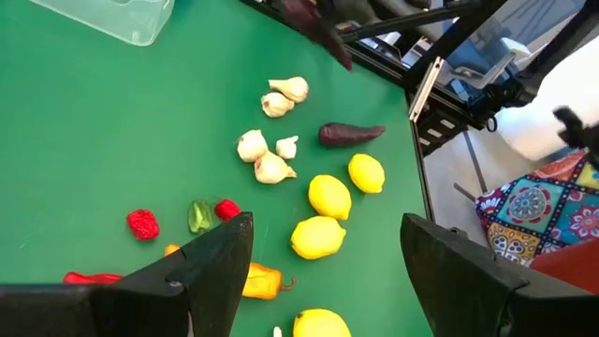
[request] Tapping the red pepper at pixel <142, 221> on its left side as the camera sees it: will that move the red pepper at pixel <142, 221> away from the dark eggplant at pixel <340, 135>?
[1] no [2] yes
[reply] 1
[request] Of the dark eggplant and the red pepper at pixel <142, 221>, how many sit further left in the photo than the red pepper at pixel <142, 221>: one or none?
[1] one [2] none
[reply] 2
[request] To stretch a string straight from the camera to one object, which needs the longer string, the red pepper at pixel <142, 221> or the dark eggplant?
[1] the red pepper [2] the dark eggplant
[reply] 2
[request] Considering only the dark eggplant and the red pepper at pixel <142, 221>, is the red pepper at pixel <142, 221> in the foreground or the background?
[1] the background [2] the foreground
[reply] 2
